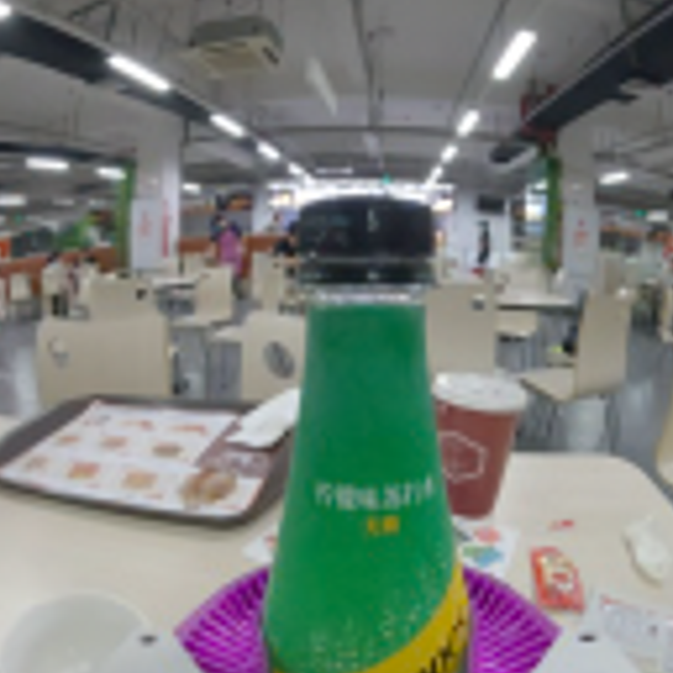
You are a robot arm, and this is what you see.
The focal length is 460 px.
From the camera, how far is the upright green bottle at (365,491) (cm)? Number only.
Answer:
8.4
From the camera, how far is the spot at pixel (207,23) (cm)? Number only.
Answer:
340.8
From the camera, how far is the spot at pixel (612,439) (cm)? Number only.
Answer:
198.4
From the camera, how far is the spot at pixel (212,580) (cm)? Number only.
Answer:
32.0
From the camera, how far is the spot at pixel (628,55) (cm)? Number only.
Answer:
276.3
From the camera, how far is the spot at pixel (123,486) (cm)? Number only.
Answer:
44.3
